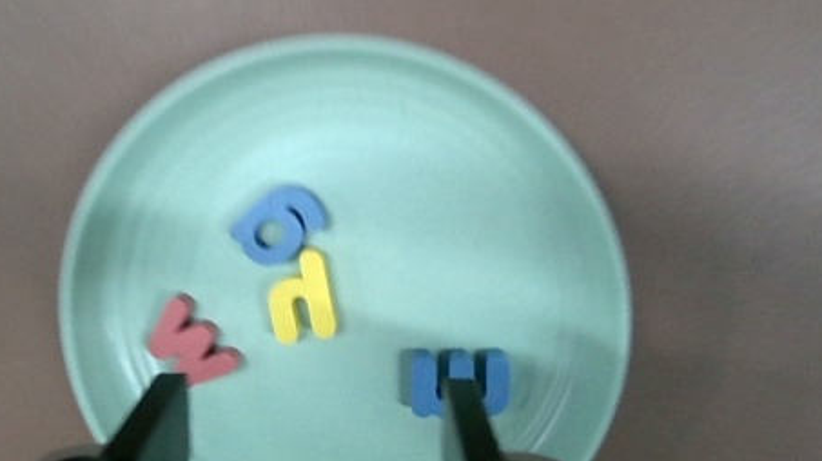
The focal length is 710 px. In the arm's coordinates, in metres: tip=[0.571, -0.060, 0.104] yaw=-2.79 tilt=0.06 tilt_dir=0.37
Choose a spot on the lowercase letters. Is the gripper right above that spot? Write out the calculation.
Lowercase letters: pixel (300, 302)
Spot straight below the gripper: (350, 304)
Gap right in the picture ≈ -0.019 m
Gap up in the picture ≈ 0.002 m
Picture right, in the arm's axes = (cos(yaw), sin(yaw)) = (cos(-2.79), sin(-2.79)) = (-0.939, -0.344)
Picture up, in the arm's axes = (-sin(yaw), cos(yaw)) = (0.344, -0.939)
Move = gap right · picture right + gap up · picture up = -0.019 · (-0.939, -0.344) + 0.002 · (0.344, -0.939) = (0.019, 0.005) m
New position = tip + move = (0.571, -0.060) + (0.019, 0.005) = (0.590, -0.055) m
Distance to move = √(0.019² + 0.005²) = 0.01965 m
Lined up (within 0.02 m)? 0.01965 < 0.02, so yes
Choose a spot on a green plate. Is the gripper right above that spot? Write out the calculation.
Green plate: pixel (534, 176)
Spot straight below the gripper: (350, 304)
Gap right in the picture ≈ 0.068 m
Gap up in the picture ≈ 0.049 m
Picture right, in the arm's axes = (cos(yaw), sin(yaw)) = (cos(-2.79), sin(-2.79)) = (-0.939, -0.344)
Picture up, in the arm's axes = (-sin(yaw), cos(yaw)) = (0.344, -0.939)
Move = gap right · picture right + gap up · picture up = 0.068 · (-0.939, -0.344) + 0.049 · (0.344, -0.939) = (-0.047, -0.069) m
New position = tip + move = (0.571, -0.060) + (-0.047, -0.069) = (0.524, -0.129) m
Distance to move = √((-0.047)² + (-0.069)²) = 0.083 m
Lined up (within 0.02 m)? 0.083 ≥ 0.02, so no
